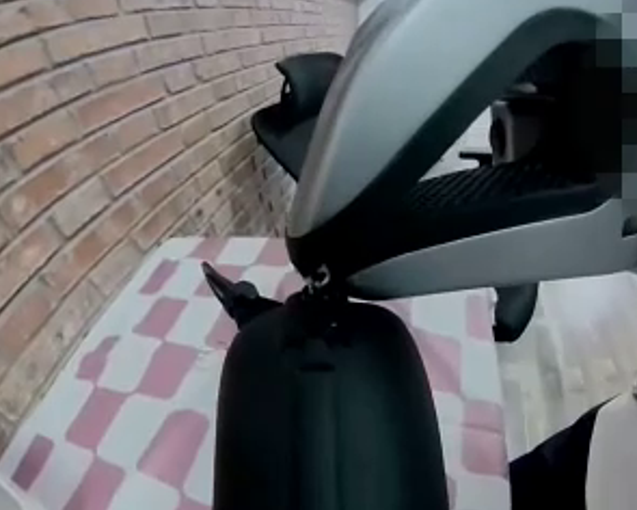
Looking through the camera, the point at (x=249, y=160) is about 39.5in away.
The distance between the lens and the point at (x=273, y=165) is 45.8in.
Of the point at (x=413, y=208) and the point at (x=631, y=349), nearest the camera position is the point at (x=413, y=208).
